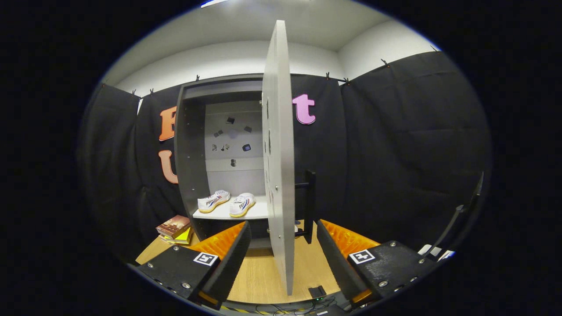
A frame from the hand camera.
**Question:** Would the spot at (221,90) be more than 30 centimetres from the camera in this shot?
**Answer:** Yes.

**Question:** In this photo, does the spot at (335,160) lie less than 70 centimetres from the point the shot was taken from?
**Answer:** No.

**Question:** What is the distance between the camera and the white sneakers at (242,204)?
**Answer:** 52.9 centimetres.

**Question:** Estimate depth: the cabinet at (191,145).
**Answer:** 53.0 centimetres.

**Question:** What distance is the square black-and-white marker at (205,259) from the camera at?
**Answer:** 6.0 centimetres.

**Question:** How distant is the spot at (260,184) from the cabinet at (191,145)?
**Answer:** 42.6 centimetres.

